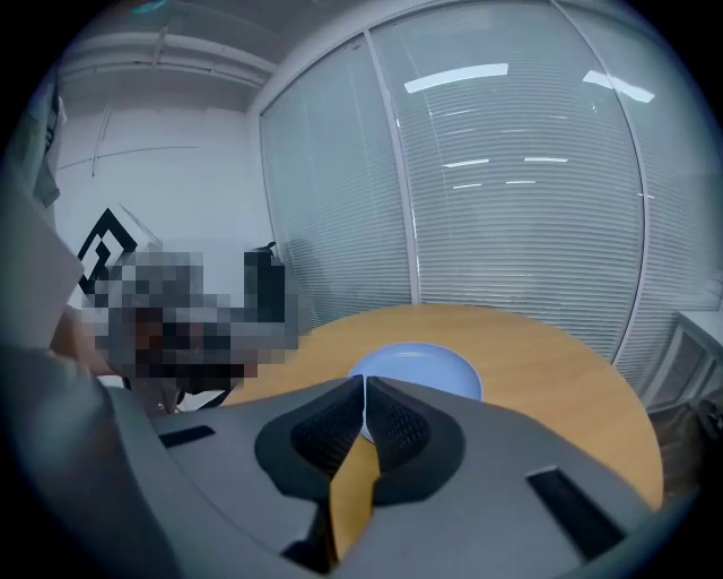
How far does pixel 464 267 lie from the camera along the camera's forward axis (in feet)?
2.255

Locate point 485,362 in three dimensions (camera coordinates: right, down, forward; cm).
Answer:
(30.7, 18.0, 35.5)

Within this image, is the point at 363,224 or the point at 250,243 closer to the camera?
the point at 363,224

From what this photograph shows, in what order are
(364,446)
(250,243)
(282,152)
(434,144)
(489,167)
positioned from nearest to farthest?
(364,446) < (489,167) < (434,144) < (282,152) < (250,243)

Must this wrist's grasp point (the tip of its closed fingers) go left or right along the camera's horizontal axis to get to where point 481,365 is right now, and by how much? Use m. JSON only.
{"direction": "right", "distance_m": 0.299}

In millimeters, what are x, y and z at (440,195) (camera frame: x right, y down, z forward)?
(339, -415, 651)

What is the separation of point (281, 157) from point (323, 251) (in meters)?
0.844

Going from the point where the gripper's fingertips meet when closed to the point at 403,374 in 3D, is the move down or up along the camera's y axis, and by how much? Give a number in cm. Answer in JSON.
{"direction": "down", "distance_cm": 14.5}

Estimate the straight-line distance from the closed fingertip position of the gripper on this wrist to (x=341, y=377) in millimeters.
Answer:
339

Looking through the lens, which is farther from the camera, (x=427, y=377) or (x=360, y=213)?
(x=360, y=213)

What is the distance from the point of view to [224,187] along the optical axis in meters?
1.100

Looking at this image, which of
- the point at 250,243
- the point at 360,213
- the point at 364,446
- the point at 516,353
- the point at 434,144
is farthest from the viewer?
the point at 250,243

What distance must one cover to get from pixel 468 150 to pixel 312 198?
35.76 inches

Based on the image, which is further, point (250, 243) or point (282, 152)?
point (250, 243)

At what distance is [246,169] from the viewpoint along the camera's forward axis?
1.158m

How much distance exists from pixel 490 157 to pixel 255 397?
1131mm

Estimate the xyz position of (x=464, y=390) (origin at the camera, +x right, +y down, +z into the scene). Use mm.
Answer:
(202, 198, 279)

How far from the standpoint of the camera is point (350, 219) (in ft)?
3.015

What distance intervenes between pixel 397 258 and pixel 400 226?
0.518 ft

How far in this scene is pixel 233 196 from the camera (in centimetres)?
115.1

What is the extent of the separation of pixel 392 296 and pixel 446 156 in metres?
0.727

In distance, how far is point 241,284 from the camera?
50.11 inches

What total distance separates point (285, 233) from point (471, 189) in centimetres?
126.0

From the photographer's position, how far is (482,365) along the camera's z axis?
1.142 feet

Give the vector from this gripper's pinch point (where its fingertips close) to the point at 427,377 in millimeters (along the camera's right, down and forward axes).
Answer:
(156, 144, 245)

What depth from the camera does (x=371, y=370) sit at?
0.385m

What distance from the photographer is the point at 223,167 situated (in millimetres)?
1063
